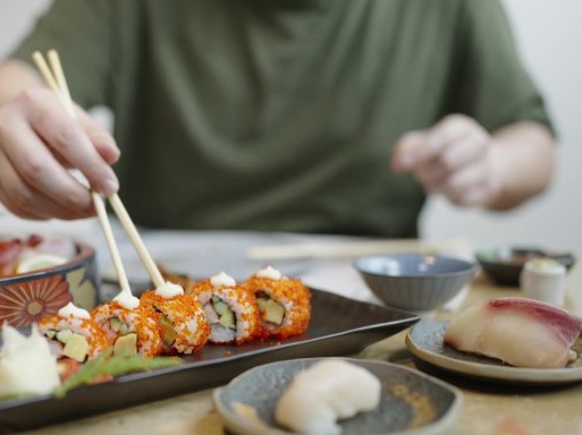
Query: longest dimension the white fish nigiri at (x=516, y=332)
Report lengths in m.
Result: about 0.09 m
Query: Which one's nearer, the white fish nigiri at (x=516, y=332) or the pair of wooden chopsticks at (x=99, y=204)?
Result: the white fish nigiri
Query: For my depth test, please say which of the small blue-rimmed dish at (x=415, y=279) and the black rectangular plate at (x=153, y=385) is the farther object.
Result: the small blue-rimmed dish
